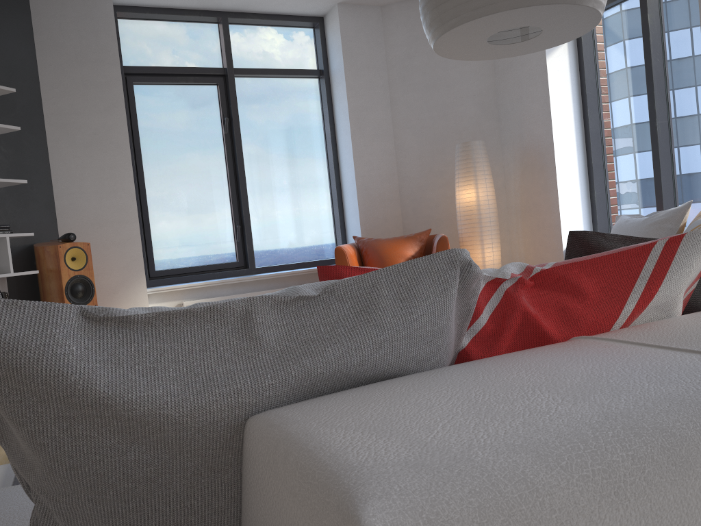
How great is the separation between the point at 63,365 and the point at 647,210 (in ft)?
16.2

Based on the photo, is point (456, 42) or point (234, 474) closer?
point (234, 474)

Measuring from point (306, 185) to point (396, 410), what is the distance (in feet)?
18.3

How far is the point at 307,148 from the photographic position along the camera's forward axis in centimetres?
595

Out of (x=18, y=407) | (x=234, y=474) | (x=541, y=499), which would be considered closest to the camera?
(x=541, y=499)

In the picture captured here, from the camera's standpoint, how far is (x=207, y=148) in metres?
5.56

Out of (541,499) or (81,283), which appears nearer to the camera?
(541,499)

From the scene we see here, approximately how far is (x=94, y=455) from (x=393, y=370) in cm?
29

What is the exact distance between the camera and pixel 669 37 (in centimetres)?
437

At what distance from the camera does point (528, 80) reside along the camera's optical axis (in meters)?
5.08

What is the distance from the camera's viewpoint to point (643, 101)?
463 centimetres

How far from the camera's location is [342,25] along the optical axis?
221 inches

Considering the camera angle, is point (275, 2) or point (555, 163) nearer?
point (555, 163)

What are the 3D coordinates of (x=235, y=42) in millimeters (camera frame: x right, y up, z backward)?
(-1069, 2058, -5660)

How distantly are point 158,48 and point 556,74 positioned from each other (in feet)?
11.2

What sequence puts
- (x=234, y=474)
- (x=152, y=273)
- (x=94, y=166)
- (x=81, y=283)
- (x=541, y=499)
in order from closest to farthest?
1. (x=541, y=499)
2. (x=234, y=474)
3. (x=81, y=283)
4. (x=94, y=166)
5. (x=152, y=273)

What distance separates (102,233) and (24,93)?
1.15 meters

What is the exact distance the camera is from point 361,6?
224 inches

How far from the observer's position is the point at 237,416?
0.55 meters

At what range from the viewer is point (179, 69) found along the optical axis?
5389 mm

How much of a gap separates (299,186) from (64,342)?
548 cm

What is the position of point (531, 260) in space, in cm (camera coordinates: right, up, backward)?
(158, 2, -529)

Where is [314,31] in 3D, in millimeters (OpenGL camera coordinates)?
(-354, 2284, -5983)
